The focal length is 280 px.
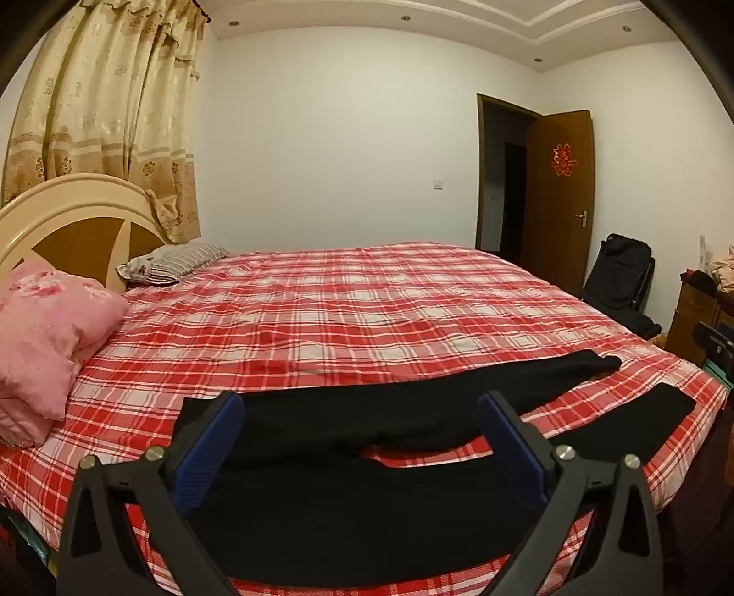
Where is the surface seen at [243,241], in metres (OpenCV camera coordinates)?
(-0.985, -0.611, 2.215)

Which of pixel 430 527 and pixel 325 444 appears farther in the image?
pixel 325 444

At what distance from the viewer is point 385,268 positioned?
116.9 cm

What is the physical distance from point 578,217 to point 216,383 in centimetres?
292.8

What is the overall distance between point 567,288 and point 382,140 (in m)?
2.243

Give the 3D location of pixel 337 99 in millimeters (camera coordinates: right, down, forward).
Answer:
(-176, -1808, 1872)

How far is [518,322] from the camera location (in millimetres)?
670

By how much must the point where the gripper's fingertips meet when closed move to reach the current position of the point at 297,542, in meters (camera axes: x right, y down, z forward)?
(-0.060, 0.190, 0.072)

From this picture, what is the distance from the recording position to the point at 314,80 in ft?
5.782

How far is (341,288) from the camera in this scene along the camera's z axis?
0.921 m

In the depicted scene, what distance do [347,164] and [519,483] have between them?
2434 millimetres

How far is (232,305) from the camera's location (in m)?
0.773

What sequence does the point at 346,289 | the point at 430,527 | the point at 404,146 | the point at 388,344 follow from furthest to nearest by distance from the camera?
the point at 404,146 > the point at 346,289 > the point at 388,344 > the point at 430,527

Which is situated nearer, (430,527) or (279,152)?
(430,527)

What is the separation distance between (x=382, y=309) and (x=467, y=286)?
0.384 m

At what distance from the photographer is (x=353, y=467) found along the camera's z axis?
291 millimetres

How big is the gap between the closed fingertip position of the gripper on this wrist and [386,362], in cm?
40.8

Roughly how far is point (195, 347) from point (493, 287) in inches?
37.96

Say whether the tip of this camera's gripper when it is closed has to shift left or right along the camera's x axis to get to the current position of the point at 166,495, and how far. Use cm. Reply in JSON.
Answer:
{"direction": "left", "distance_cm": 4.9}

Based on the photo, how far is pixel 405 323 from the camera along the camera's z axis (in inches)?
27.14

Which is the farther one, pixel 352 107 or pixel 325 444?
pixel 352 107

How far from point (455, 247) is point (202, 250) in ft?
4.716

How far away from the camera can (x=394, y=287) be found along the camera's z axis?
3.053ft

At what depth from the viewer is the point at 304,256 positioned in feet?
4.601

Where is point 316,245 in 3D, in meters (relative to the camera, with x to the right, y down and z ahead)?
(-0.358, -0.573, 2.335)

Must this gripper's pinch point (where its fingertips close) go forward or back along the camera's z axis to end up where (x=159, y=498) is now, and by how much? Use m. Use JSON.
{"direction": "back", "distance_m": 0.085}

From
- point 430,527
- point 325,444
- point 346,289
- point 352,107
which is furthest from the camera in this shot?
point 352,107
